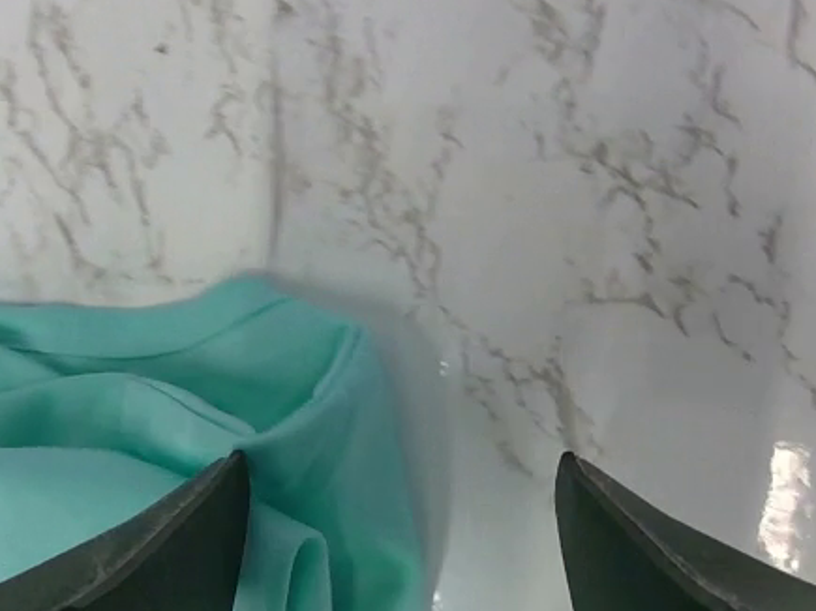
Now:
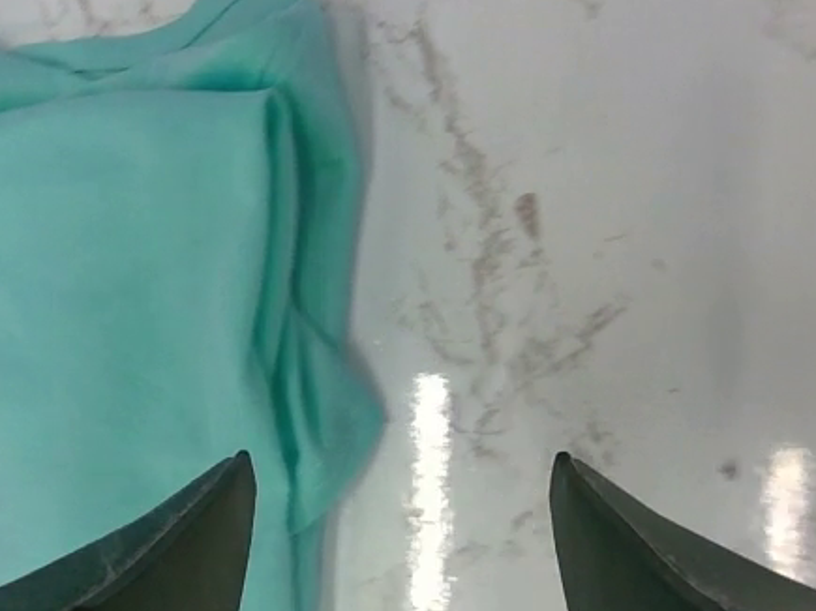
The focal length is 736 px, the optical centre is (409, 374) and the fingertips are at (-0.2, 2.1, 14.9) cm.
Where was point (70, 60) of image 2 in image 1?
[39, 339]
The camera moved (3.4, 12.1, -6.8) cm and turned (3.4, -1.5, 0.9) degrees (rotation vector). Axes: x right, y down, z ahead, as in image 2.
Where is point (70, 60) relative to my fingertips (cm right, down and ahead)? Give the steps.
In image 1: (39, 339)
Lens distortion: small
Corrected for the turn = (39, 339) rotated by (-3.4, 1.5, -0.9) degrees = (63, 388)
Disparity in y = 388 - 60 = 328 px
Pixels from centre = 388 - 374 = 14 px
Depth = (focal length · move down - pixels from centre · move ahead) / disparity = (736 · 12.1 - 14 · (-6.8)) / 328 = (8905.6 - (-95.2)) / 328 = 9000.8 / 328 = 27.4 cm
Right of the camera ≈ -12.8 cm
Down from the camera ≈ -11.9 cm
From the fingertips = (right, down, depth) - fingertips = (-12.8, -11.9, 27.4) - (-0.2, 2.1, 14.9) = (-12.6, -14.0, 12.5) cm
Between the fingers? no
